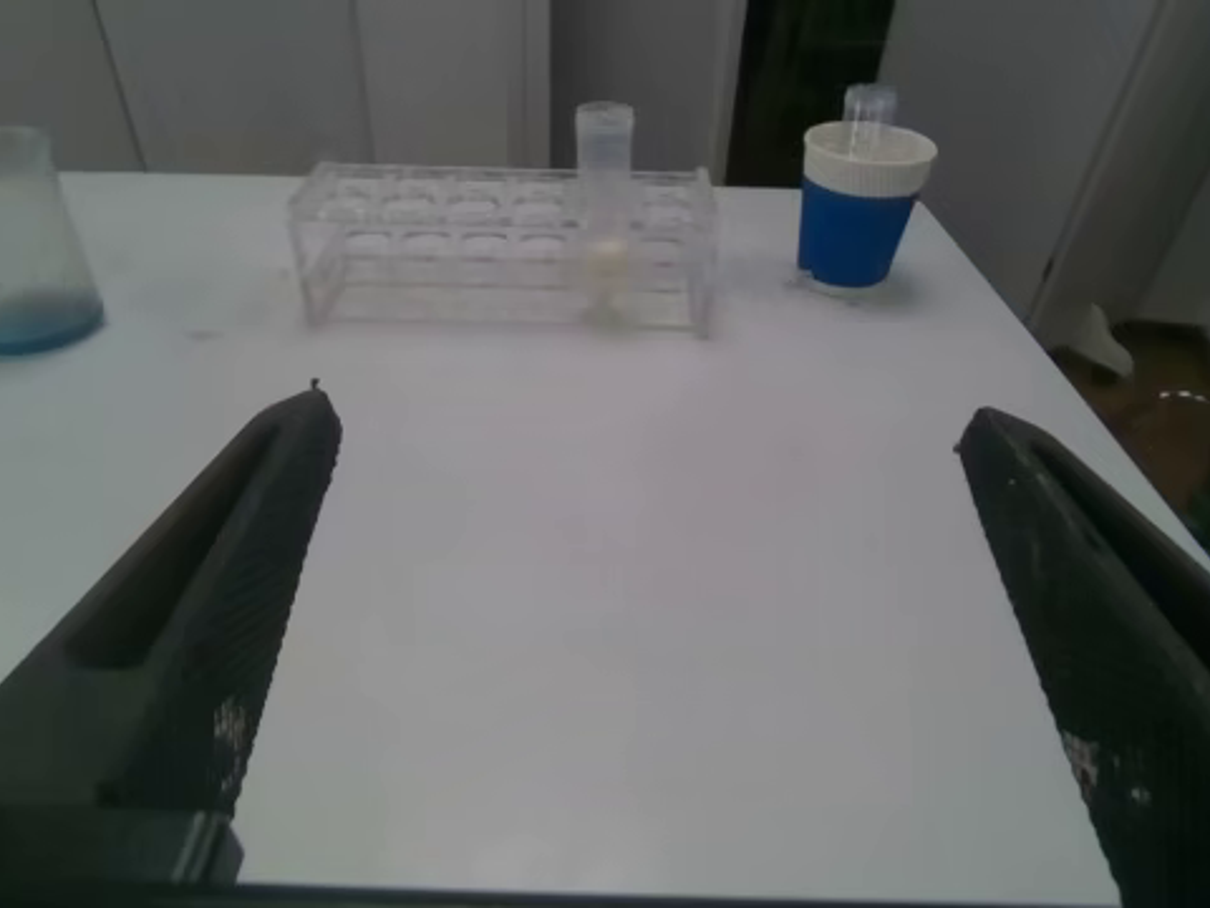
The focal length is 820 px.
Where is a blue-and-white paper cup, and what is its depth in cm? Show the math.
Location: (865, 180)
Endpoints: (862, 285), (871, 136)
Size in pixels = √((871 - 862)² + (285 - 136)²) = 149 px
True size ≈ 9.0 cm
Depth = focal length · true size / size in pixels = 820 · 9.0 / 149 = 49.5 cm
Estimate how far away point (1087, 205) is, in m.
1.471
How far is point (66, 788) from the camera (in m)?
0.063
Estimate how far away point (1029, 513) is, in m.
0.101
